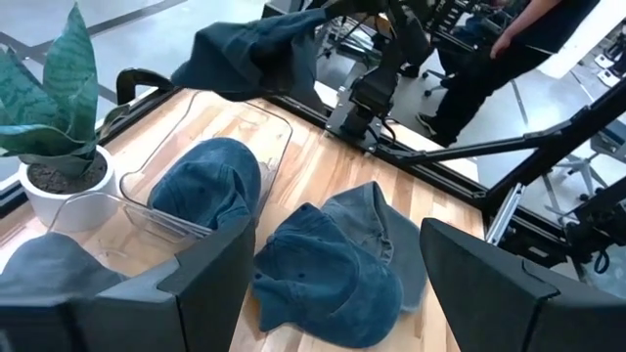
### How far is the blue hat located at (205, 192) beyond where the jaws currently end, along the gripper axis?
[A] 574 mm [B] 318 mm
[B] 318 mm

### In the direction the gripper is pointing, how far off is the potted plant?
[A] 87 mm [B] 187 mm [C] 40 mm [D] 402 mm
[B] 187 mm

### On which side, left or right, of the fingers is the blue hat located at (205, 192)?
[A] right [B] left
[B] left

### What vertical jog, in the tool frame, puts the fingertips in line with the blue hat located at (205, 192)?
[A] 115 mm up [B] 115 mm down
[B] 115 mm down

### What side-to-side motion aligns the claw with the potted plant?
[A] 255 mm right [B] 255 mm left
[B] 255 mm left

